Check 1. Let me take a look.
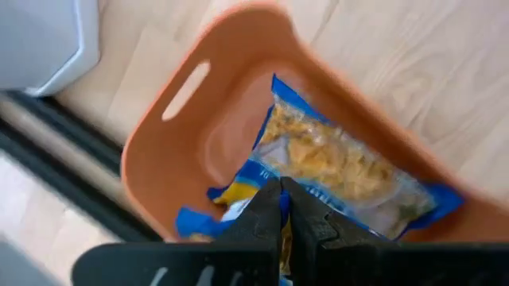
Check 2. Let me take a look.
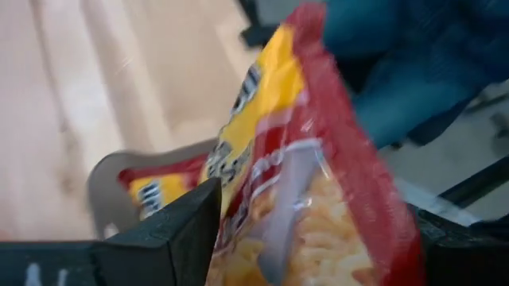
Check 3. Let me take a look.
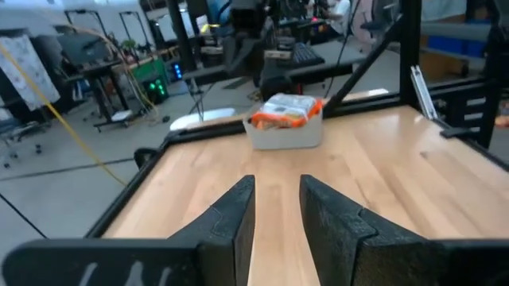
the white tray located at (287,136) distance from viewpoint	62cm.
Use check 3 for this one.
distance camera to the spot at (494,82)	67cm.
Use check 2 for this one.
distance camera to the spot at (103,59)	27cm.
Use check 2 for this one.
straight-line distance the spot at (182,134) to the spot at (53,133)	12cm.
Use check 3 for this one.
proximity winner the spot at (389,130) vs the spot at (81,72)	The spot at (389,130).
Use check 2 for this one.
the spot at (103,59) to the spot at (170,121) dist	10cm.
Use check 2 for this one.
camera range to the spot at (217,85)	29cm.
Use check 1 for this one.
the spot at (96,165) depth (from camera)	25cm.
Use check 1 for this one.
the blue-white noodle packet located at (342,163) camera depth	17cm.
